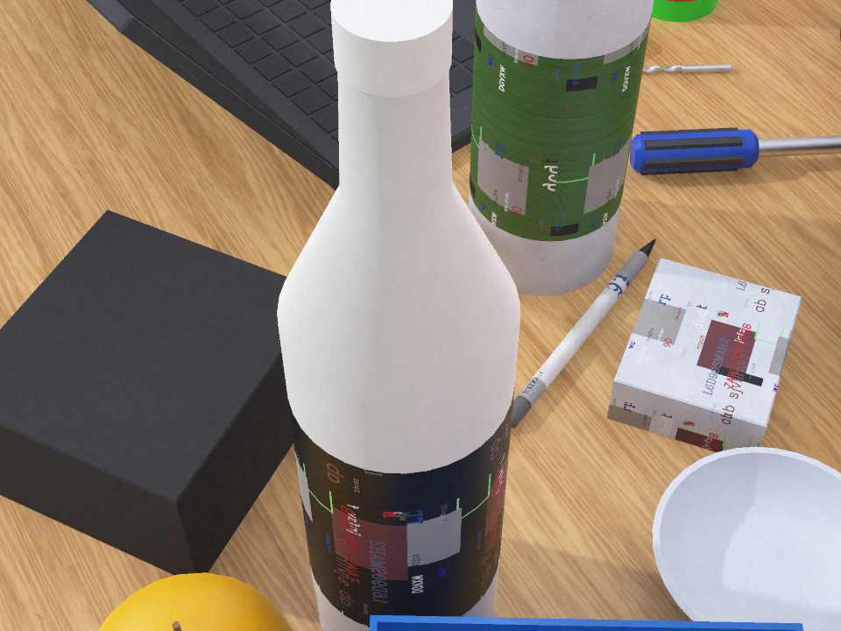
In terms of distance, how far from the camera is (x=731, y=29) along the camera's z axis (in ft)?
2.61

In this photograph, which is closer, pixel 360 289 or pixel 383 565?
pixel 360 289

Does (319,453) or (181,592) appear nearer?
(319,453)

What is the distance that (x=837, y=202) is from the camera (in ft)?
2.29

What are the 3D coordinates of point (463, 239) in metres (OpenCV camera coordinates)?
(0.012, -0.022, 0.372)

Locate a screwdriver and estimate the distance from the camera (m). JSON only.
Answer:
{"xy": [717, 150], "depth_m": 0.698}

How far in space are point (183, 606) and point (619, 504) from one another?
207mm

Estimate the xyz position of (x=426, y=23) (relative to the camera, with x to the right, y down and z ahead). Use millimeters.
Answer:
(1, -70, 315)

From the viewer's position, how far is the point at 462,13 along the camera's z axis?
0.79m

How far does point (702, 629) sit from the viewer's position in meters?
0.45

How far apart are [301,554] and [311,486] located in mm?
126

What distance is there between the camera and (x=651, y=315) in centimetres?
60.9

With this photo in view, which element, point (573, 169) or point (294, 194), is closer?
point (573, 169)

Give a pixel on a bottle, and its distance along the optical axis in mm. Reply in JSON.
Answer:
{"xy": [399, 343], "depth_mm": 374}

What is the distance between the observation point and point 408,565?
0.46 meters

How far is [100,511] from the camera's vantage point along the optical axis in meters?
0.54

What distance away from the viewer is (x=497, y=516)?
471 mm

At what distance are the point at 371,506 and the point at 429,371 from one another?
70mm

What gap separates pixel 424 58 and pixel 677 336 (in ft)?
1.03
